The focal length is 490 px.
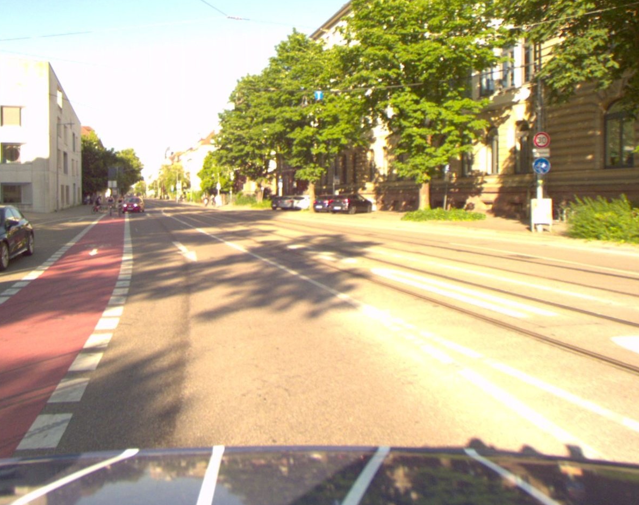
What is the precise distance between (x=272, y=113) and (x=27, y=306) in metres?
35.3

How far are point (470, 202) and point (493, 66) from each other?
8.59 meters

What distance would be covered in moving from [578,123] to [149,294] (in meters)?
23.9

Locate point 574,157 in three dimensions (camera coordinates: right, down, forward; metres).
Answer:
(11.55, -4.60, 25.77)

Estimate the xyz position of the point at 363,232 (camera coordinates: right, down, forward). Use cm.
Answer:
(156, -93, 2153)

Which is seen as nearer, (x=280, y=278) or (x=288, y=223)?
(x=280, y=278)

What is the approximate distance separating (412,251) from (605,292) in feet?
18.4

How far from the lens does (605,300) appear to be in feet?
28.2

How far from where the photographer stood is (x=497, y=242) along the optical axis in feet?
58.8

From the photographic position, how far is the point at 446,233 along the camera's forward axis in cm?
2154

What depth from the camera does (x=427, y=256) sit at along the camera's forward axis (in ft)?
44.0

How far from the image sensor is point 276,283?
918 centimetres

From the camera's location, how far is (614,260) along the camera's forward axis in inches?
548

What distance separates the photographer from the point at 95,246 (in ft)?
49.7

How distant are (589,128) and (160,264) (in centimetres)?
2173

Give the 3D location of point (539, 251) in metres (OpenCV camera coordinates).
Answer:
(5.95, -0.13, 15.56)

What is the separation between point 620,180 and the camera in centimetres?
2386

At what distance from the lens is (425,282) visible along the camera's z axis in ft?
31.9

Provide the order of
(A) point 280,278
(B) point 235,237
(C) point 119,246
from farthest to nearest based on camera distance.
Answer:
(B) point 235,237 → (C) point 119,246 → (A) point 280,278

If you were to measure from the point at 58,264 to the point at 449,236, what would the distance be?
14113 mm

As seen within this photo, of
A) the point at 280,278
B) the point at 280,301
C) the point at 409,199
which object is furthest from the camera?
the point at 409,199

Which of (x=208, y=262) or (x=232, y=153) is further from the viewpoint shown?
(x=232, y=153)
